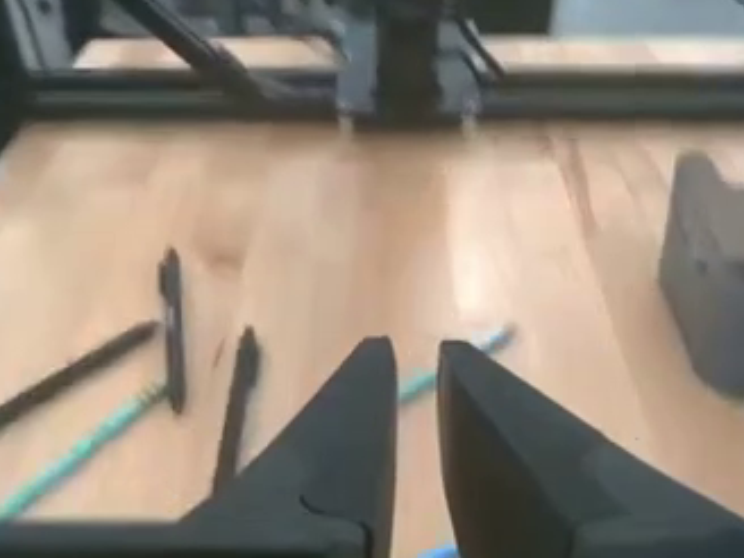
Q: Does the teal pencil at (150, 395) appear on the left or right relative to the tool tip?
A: left
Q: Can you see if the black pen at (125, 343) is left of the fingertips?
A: yes
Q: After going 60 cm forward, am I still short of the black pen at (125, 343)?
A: no
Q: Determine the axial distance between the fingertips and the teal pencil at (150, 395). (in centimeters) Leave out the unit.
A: 26.5
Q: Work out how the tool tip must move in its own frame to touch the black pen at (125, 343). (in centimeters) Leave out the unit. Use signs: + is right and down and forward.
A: (-14.3, 14.5, 30.2)
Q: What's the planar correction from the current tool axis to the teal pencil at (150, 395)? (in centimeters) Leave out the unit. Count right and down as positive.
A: (-12.0, 15.9)
